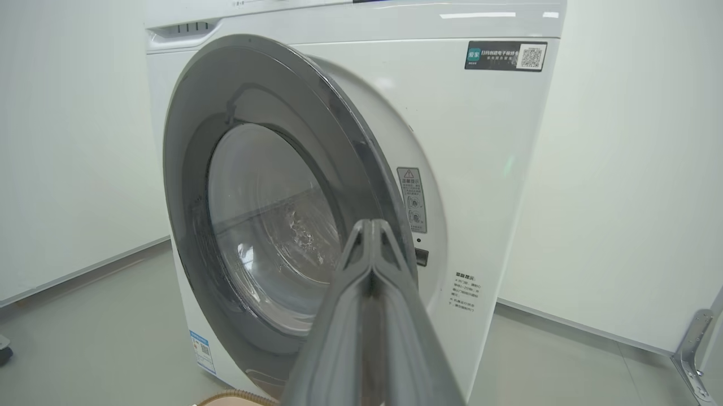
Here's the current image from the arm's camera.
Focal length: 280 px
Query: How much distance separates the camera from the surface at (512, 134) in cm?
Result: 24.2 cm.
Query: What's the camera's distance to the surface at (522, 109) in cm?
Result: 23.3 cm.
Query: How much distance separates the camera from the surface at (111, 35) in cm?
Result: 74.3 cm.
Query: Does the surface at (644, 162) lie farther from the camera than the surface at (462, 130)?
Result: Yes.
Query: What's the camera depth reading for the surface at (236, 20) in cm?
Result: 32.0 cm.
